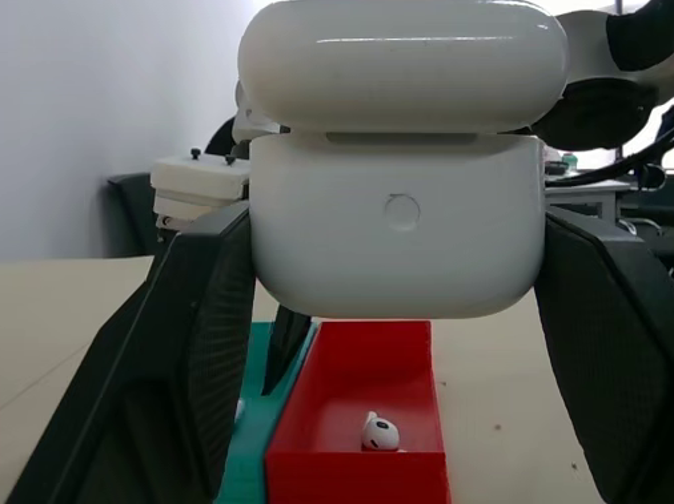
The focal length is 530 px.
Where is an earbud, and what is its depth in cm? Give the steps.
Position in the image: (380, 436)
Endpoints: (362, 430), (397, 430)
Size in pixels = 397 - 362 = 35 px
True size ≈ 1.8 cm
Depth = focal length × true size / size in pixels = 530 × 1.8 / 35 = 27.3 cm
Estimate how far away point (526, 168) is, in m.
0.086
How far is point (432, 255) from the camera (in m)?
0.085
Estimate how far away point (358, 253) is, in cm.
8.6
